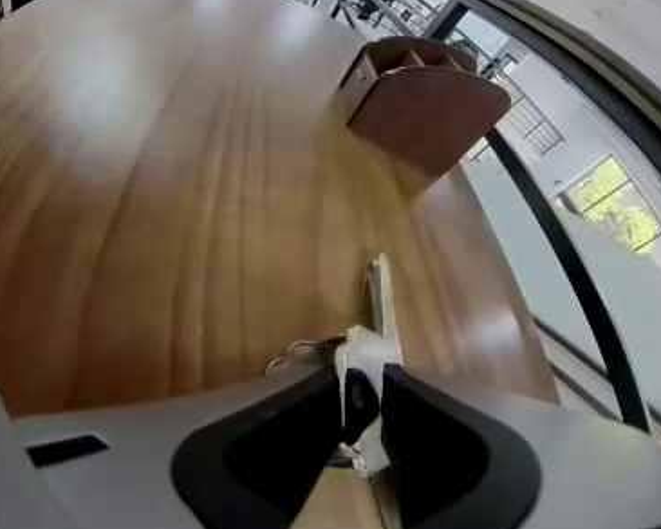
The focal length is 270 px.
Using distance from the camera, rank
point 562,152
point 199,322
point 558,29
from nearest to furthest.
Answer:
point 199,322, point 558,29, point 562,152

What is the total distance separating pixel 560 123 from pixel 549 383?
757.5 centimetres

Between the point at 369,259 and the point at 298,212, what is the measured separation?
60 millimetres

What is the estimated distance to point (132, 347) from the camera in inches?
4.16

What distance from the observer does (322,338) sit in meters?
0.150

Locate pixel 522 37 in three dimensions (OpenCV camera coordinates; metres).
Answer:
(0.346, -0.415, 0.323)

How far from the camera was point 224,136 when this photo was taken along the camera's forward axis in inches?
7.27

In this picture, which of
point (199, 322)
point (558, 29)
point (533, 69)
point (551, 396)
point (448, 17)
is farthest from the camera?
point (533, 69)

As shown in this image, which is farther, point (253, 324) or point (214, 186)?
point (214, 186)

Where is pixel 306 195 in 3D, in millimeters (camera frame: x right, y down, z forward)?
(-18, -50, 195)

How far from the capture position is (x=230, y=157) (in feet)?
0.583

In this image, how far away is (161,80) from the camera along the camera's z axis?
0.179 metres

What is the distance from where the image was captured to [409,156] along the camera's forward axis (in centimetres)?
30.1

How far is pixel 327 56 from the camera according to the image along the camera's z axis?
355 millimetres

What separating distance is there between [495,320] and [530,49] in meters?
0.491

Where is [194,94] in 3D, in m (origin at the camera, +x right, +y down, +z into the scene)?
(-0.115, -0.134, 0.188)

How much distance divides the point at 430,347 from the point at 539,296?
6.182ft

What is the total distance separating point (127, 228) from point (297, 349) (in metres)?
0.107

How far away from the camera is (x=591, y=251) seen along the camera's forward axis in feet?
4.098

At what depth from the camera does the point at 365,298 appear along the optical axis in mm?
175

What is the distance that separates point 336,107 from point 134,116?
209 mm

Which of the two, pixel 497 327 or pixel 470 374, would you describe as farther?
pixel 497 327

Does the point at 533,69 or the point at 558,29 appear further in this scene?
the point at 533,69
